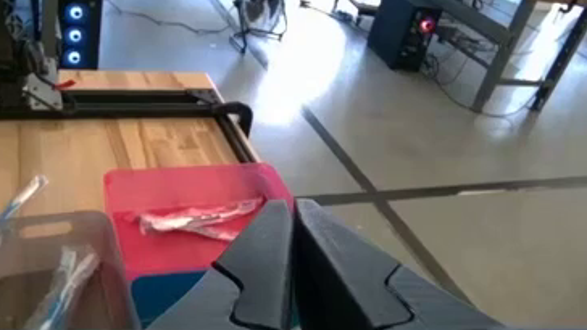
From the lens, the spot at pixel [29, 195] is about seventy centimetres away.
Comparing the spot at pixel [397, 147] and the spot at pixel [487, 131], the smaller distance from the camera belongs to the spot at pixel [397, 147].
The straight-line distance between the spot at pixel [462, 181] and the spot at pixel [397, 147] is thirty-six centimetres.
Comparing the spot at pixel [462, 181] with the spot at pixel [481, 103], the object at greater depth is the spot at pixel [481, 103].
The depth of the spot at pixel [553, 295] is two hundred seventeen centimetres.
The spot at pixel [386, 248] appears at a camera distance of two hundred fourteen centimetres.
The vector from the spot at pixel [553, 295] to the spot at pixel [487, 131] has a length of one hundred twenty-nine centimetres.
